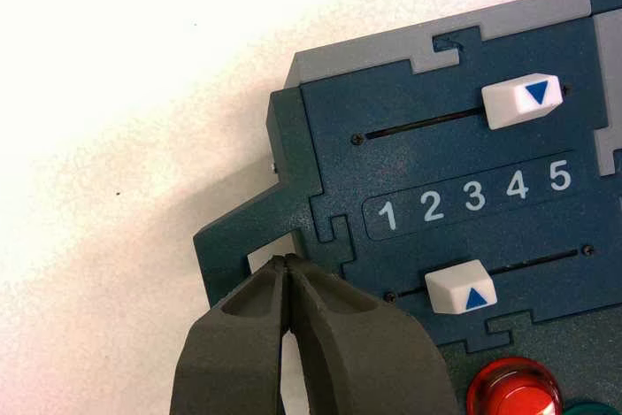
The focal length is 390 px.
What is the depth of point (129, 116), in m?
0.19
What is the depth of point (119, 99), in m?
0.19
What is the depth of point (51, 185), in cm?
19.9
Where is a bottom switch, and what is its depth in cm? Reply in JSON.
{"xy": [460, 286], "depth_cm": 12.7}
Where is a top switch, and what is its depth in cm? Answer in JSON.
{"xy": [519, 100], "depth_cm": 12.2}
